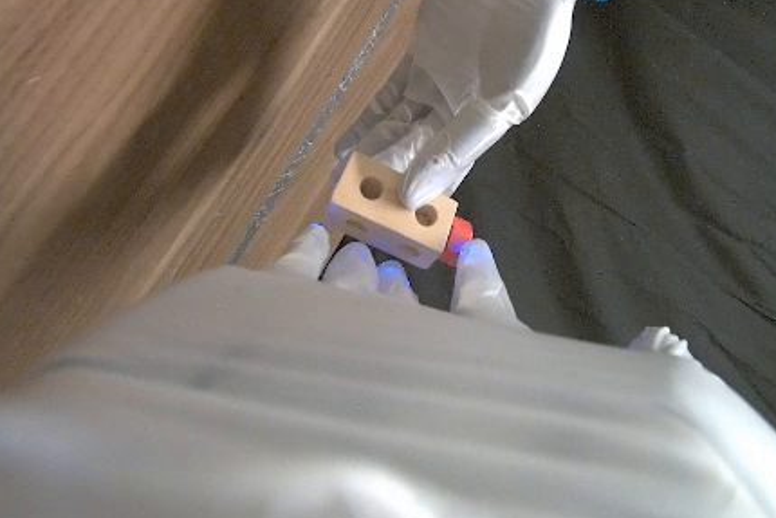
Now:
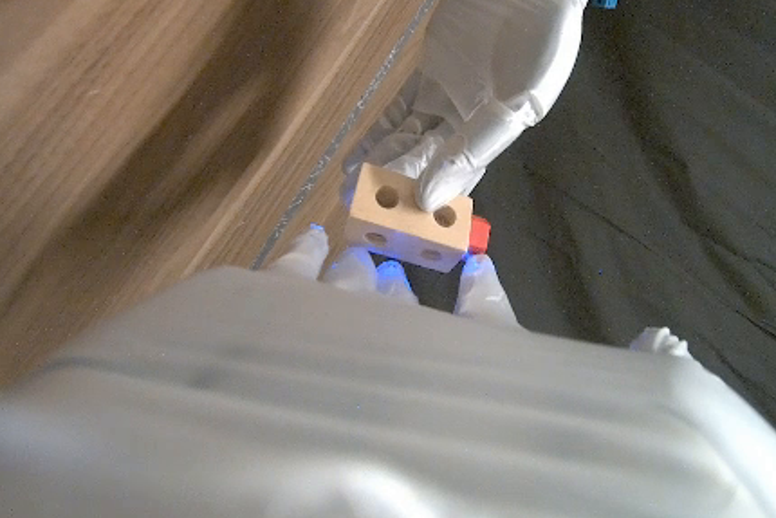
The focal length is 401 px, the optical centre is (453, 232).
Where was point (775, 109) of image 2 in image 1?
[772, 86]
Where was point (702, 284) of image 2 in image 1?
[696, 266]
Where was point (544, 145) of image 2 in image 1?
[537, 128]
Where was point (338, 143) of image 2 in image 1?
[320, 127]
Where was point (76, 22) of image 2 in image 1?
[4, 1]
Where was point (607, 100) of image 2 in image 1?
[601, 78]
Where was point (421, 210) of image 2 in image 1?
[403, 206]
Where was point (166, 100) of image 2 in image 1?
[121, 86]
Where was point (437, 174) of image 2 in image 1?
[421, 172]
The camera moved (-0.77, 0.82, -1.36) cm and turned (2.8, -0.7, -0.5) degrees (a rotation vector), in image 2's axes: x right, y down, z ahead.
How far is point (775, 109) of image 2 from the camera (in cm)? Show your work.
In image 1: (772, 86)
Lens distortion: small, but non-square pixels can throw off triangulation
Estimated depth ≈ 78.4 cm
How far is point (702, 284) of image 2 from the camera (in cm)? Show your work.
In image 1: (696, 266)
Lens distortion: small
Without the rotation = (696, 266) rotated by (-2.8, 0.7, 0.5) degrees = (704, 288)
Disparity in y = 288 - 284 = 4 px, too small to triangulate
Estimated depth ≈ 70.1 cm
